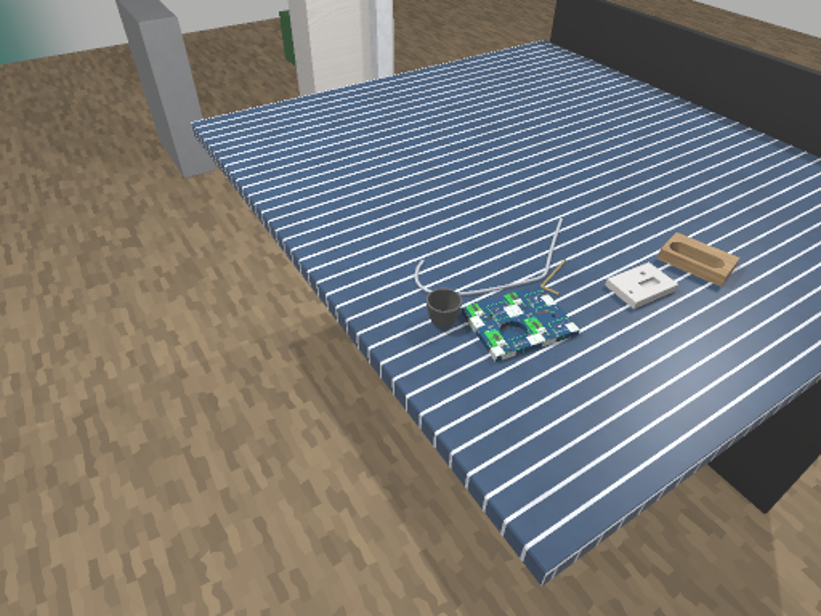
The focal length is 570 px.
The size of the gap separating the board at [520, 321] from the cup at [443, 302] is 0.9 cm.
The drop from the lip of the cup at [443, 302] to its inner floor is 3.0 cm.
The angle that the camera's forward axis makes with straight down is 47°.
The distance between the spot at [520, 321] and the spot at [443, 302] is 10.3 cm.
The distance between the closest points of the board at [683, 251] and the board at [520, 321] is 20.2 cm.
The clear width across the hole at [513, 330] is 3.6 cm.
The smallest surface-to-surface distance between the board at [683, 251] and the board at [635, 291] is 3.3 cm.
